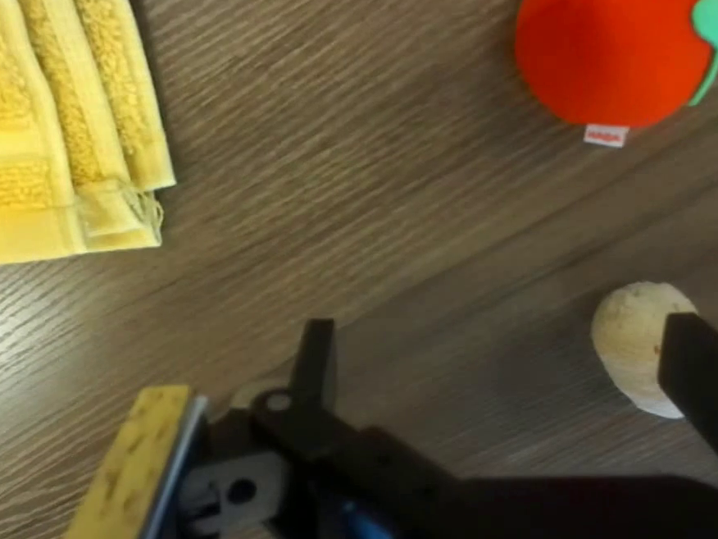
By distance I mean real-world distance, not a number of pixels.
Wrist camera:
The direct distance between the spot at (278, 522) and the spot at (536, 342) works out to 0.152 m.
Of the spot at (536, 342) and the spot at (226, 103), the more distant from the viewpoint is the spot at (536, 342).
The distance from the camera to the spot at (11, 191) comes out to 0.203 m.
